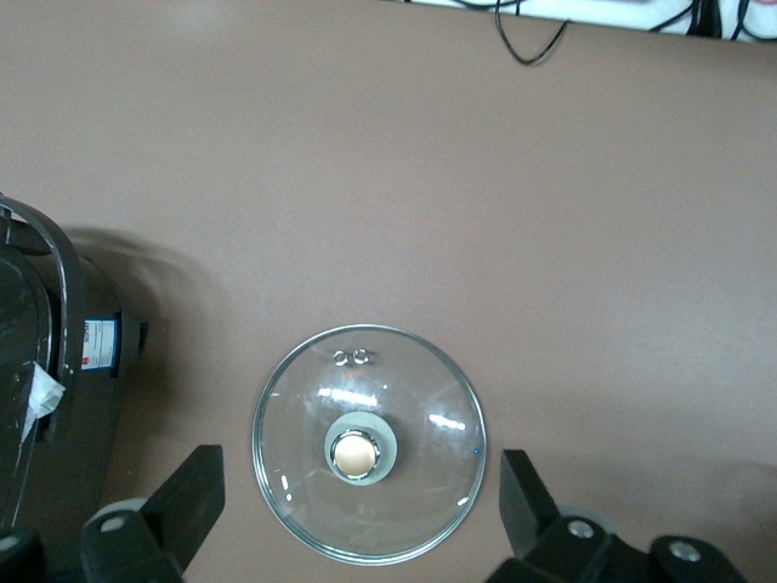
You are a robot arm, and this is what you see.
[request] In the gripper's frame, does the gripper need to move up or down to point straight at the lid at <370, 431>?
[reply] down
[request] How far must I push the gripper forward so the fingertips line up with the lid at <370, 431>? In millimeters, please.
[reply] 279 millimeters
